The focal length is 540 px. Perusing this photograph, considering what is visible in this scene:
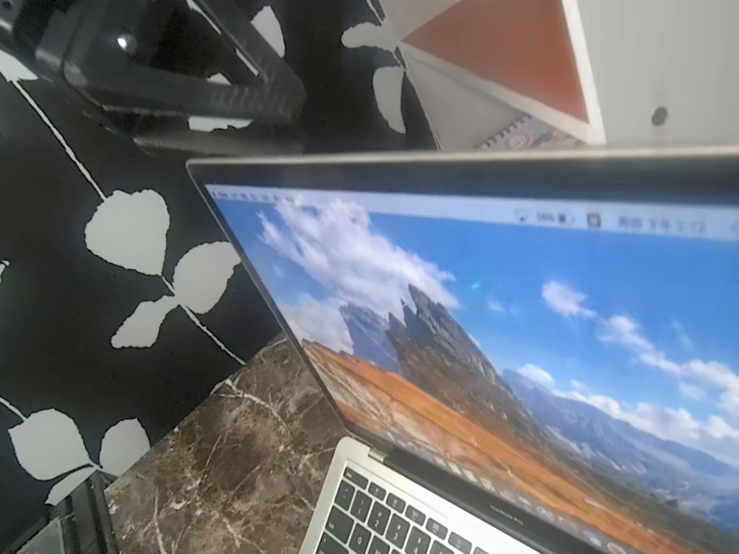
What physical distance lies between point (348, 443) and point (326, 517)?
0.169 ft

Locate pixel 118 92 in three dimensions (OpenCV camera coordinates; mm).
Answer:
(-88, -60, 213)

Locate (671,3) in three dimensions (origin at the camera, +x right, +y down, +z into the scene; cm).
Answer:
(12.2, -10.1, 21.8)

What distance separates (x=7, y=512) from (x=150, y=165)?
0.43 metres

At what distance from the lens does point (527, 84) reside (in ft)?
1.02

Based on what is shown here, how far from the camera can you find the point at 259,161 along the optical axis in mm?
231

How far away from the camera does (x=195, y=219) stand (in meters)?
0.70

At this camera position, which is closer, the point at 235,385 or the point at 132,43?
the point at 132,43

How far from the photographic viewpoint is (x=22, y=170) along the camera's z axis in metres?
0.62

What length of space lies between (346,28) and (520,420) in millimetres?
626

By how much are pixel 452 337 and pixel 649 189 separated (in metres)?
0.11

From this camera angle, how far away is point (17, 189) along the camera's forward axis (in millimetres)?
620

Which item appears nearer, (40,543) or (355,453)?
(355,453)

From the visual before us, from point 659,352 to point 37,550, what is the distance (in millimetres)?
752

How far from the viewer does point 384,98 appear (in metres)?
0.77

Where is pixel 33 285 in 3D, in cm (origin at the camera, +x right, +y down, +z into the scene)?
(-36.8, 1.5, 64.4)

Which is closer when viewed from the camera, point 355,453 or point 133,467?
point 355,453

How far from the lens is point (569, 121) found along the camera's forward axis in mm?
263

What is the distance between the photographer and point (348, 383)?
12.59 inches

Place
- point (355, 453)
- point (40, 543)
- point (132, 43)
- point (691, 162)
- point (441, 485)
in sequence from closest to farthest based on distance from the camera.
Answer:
point (691, 162) < point (132, 43) < point (441, 485) < point (355, 453) < point (40, 543)

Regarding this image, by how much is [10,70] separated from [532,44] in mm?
520

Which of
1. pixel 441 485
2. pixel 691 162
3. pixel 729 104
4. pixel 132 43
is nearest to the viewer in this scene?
pixel 691 162

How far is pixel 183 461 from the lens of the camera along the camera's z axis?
2.140 feet
